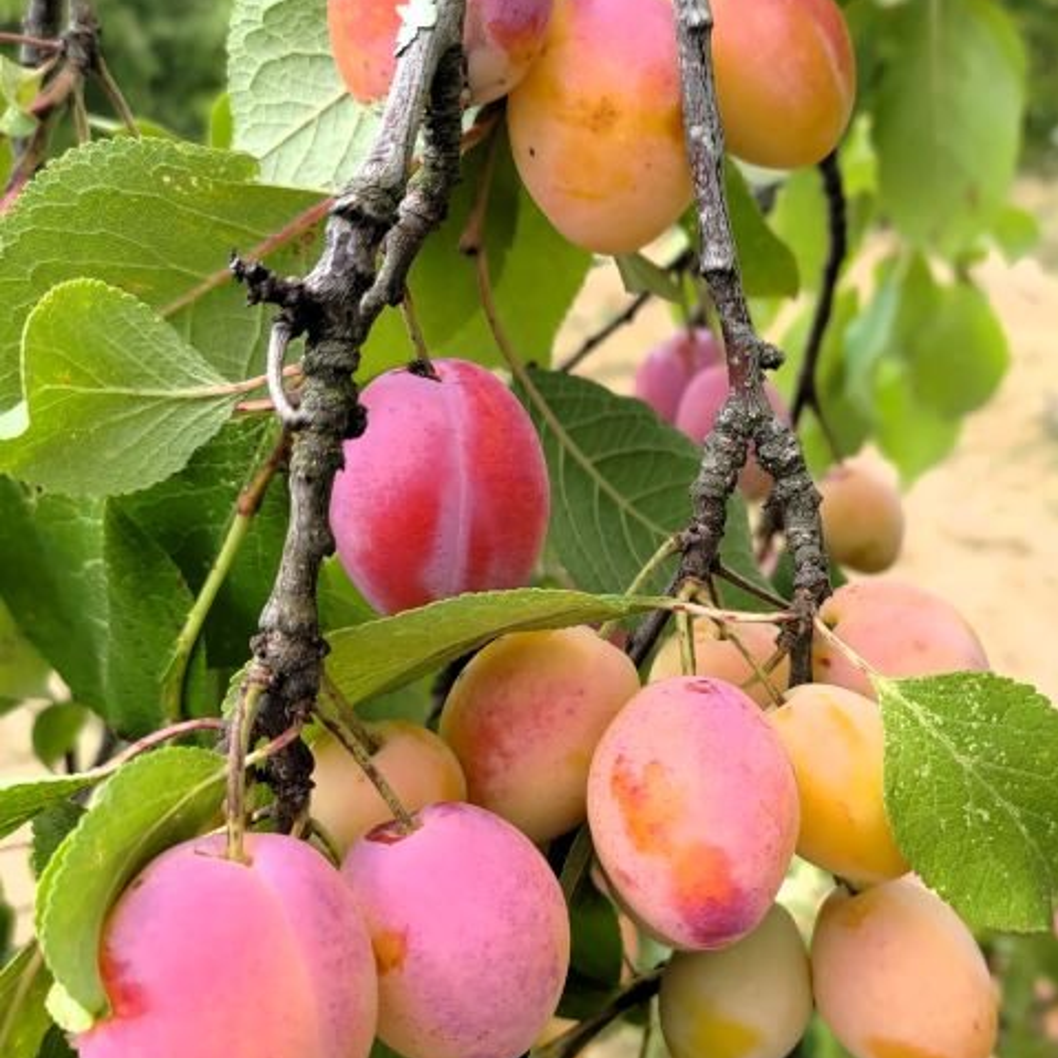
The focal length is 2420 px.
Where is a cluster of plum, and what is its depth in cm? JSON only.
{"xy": [493, 902], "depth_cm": 30.8}
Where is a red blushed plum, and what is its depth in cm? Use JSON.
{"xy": [228, 1019], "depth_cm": 28.4}
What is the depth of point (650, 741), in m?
0.32
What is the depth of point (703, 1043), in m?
0.36
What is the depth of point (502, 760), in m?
0.33
